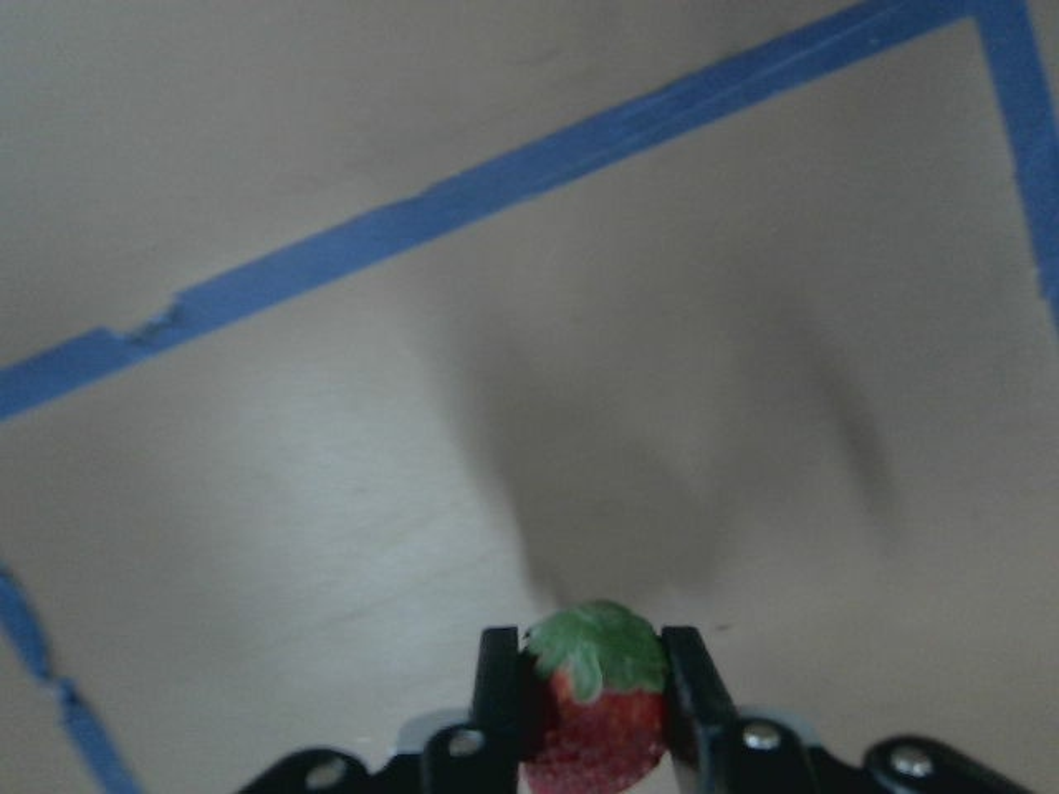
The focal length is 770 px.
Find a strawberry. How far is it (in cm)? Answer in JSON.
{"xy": [598, 654], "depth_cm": 13.6}
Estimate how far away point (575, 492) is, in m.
0.17
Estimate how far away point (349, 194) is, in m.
0.16
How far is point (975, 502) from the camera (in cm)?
16.8
